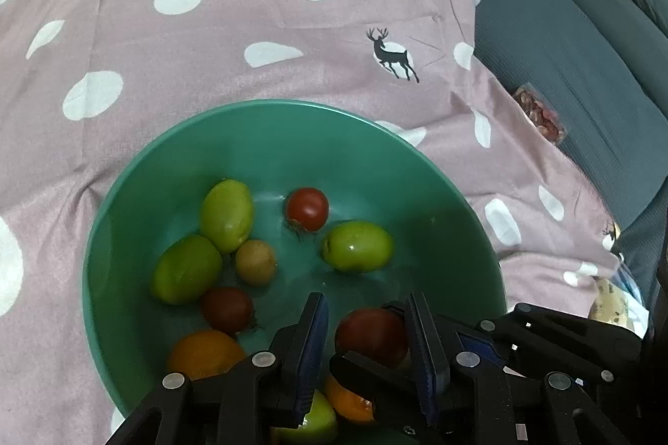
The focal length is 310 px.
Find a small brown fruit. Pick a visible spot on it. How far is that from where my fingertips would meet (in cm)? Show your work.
Where the fingertips would meet: pixel (369, 301), depth ~ 13.1 cm
Small brown fruit: pixel (256, 262), depth ~ 17.0 cm
Forward = object depth - fingertip depth = 17.0 - 13.1 = 3.9 cm
Right of the fingertips ~ -6.6 cm
Down from the fingertips ~ -1.1 cm
Straight-line distance = sqrt(forward**2 + right**2 + down**2) = sqrt(3.9**2 + (-6.6)**2 + (-1.1)**2) = 7.7 cm
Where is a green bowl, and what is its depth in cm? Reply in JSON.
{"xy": [122, 229], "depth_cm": 10.8}
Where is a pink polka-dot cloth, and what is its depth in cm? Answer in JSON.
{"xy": [222, 4], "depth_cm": 30.1}
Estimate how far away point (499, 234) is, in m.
0.330
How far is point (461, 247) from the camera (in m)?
0.187
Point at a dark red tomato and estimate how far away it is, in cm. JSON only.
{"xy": [370, 338], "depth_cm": 10.8}
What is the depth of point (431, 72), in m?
0.450
